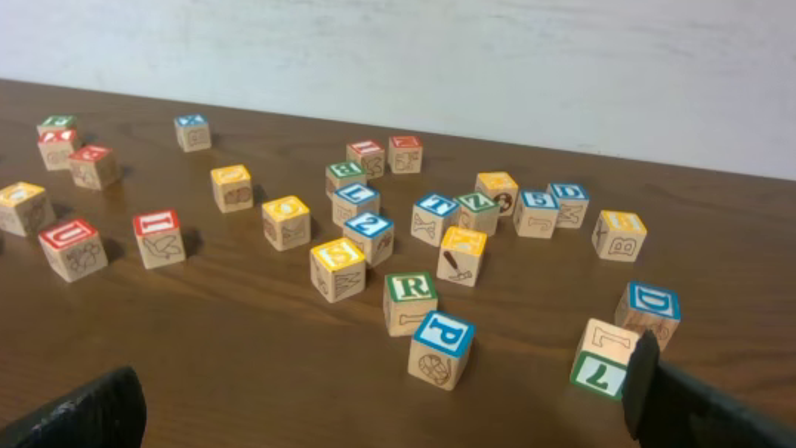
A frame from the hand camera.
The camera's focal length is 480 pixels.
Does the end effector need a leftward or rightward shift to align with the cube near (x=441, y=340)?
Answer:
Pretty sure it's right.
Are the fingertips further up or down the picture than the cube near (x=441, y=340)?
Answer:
The fingertips are further down in the picture.
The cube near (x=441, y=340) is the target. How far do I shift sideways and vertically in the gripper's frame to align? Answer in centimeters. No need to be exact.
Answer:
Go 3 cm to the right and 10 cm down.
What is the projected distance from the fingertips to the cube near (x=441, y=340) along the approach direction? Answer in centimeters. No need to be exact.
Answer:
Something like 15 cm.
